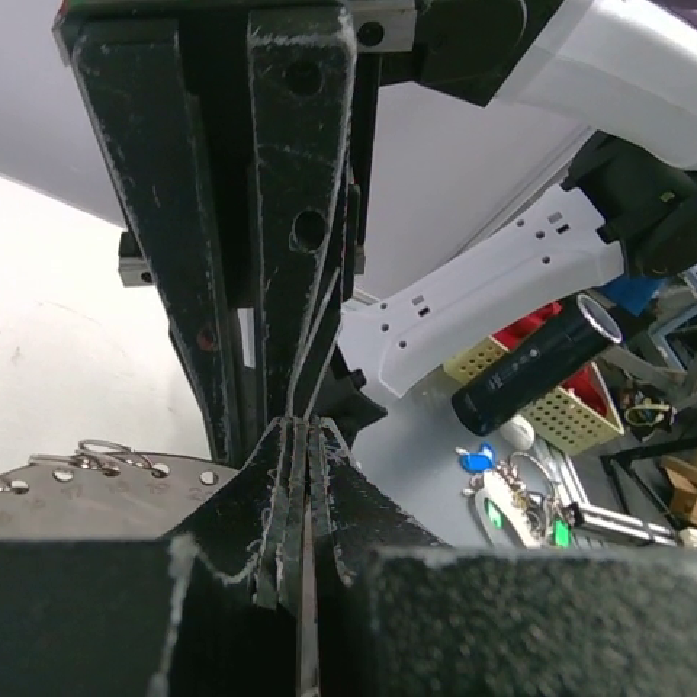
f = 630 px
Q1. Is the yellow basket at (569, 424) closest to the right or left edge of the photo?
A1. Right.

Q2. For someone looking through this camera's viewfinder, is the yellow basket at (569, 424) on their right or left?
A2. Right.

